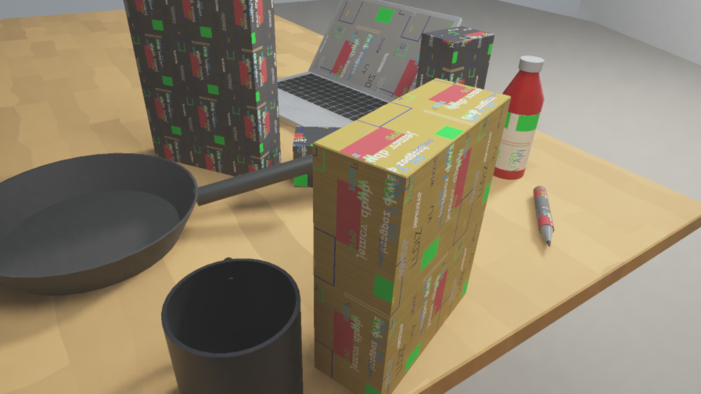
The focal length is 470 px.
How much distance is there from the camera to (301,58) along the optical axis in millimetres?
1158

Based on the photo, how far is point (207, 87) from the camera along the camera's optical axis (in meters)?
0.603

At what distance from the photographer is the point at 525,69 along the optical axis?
2.012ft

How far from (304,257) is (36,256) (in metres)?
0.284

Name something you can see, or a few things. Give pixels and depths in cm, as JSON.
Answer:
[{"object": "pan", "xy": [105, 217], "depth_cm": 56.3}, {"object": "marker", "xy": [543, 213], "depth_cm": 58.2}, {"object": "bottle", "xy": [520, 119], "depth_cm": 63.4}, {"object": "mug", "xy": [232, 324], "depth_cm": 38.6}]

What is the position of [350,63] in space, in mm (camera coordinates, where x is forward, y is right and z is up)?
(970, -1, 275)

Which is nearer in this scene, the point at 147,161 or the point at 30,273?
the point at 30,273

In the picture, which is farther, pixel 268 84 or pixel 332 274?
pixel 268 84

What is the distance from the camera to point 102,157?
1.999 feet

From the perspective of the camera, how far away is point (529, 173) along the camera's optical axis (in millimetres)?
701

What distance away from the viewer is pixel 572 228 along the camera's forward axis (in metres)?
0.586

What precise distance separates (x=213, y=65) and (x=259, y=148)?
0.386 feet

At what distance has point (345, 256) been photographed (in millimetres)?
313

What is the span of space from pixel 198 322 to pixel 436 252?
189mm

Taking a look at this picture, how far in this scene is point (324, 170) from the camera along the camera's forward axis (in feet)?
0.952

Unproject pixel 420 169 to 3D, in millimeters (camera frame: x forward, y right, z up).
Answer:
(267, 40, 16)

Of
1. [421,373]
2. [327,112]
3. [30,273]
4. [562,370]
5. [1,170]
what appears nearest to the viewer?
[421,373]

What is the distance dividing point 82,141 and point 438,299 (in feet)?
2.044
